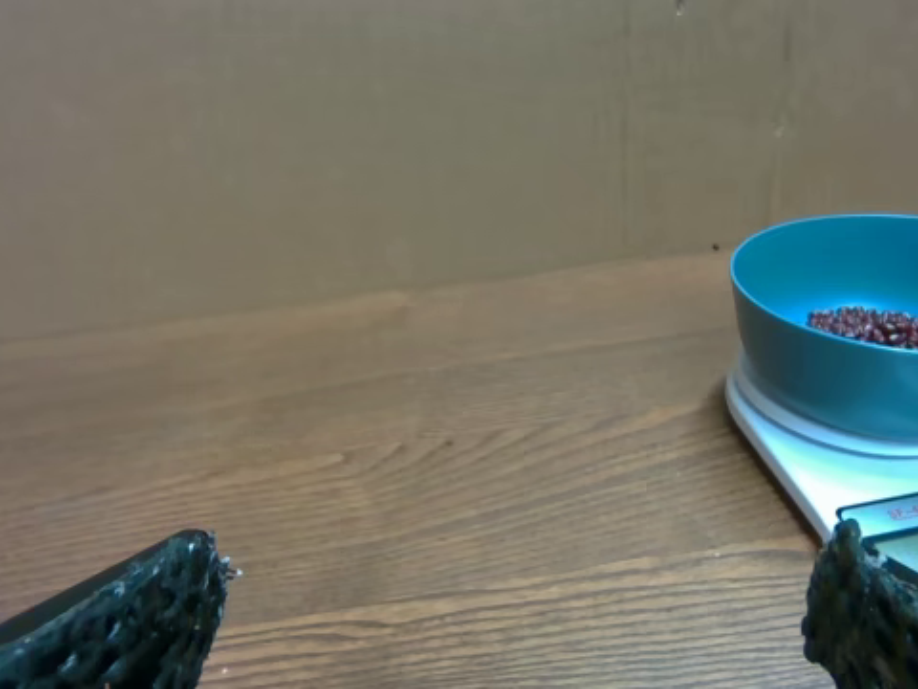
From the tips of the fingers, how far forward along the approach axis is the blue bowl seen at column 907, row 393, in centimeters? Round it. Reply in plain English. Along the tool axis, the blue bowl seen at column 907, row 393 sits beyond the tool tip by 16 cm.
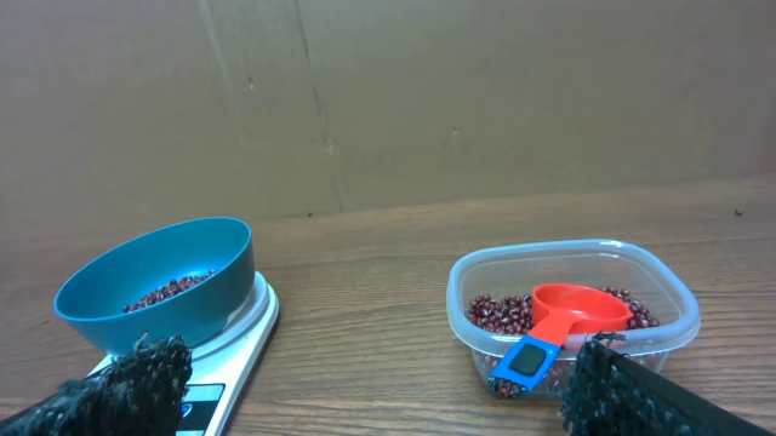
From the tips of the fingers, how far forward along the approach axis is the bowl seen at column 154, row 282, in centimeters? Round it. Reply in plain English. Along the tool axis, the bowl seen at column 154, row 282 sits beyond the tool tip by 28 cm.
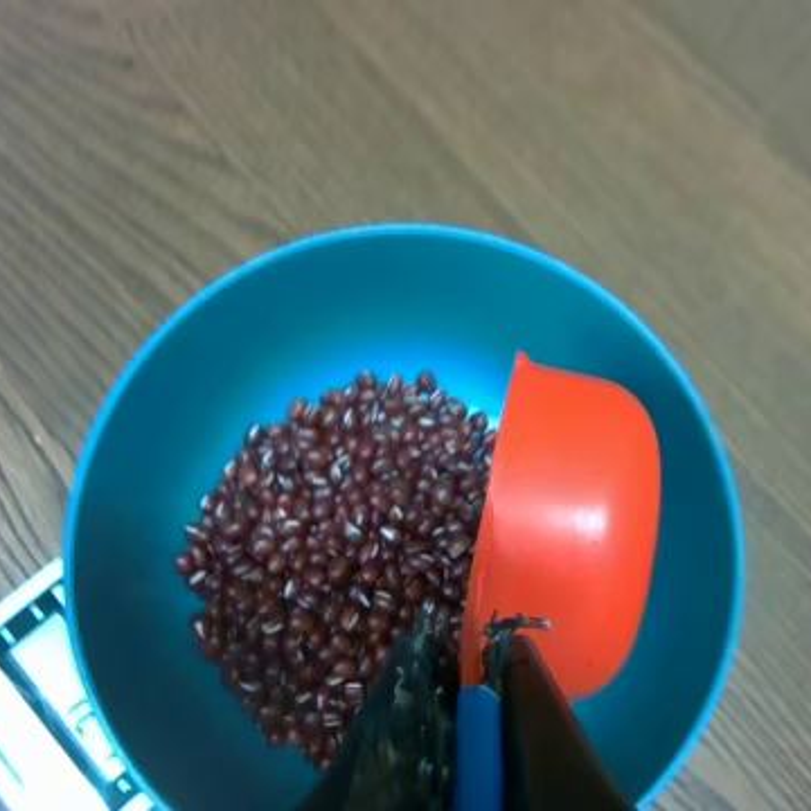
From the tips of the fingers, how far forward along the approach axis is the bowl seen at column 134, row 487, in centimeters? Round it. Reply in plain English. Along the tool axis, the bowl seen at column 134, row 487 sits beyond the tool tip by 9 cm.
